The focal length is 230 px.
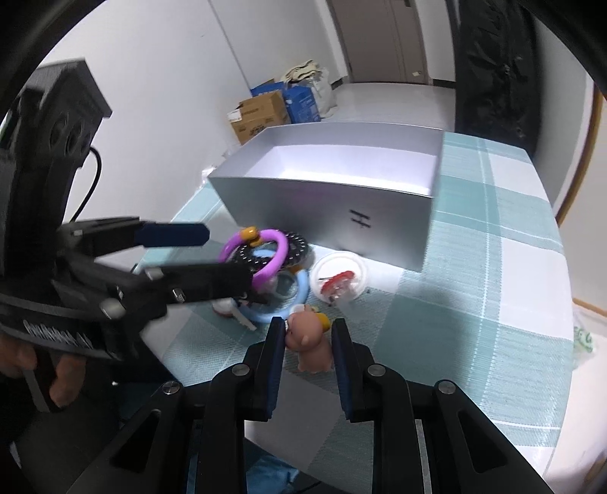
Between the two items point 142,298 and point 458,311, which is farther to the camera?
point 458,311

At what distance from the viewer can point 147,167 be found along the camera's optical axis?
781 millimetres

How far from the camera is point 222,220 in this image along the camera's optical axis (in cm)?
24.5

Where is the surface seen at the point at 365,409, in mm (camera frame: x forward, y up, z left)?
(63, -46, -18)

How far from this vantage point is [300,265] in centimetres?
17.3

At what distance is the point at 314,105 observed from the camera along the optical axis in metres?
1.226

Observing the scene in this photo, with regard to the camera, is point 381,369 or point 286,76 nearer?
point 381,369

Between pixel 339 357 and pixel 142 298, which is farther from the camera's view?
pixel 339 357

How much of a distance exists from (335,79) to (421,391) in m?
2.614

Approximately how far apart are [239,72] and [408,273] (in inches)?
57.44

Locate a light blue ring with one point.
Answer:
[272,299]

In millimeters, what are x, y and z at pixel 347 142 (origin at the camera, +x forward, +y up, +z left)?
(197, 114, -36)

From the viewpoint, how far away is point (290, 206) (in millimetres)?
162

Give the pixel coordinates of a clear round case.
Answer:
(340, 283)

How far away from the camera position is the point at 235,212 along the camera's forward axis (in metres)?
0.212

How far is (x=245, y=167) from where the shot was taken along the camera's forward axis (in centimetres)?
21.8

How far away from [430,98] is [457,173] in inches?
72.31

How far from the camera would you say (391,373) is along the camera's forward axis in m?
0.074

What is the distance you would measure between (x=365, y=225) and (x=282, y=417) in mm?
125
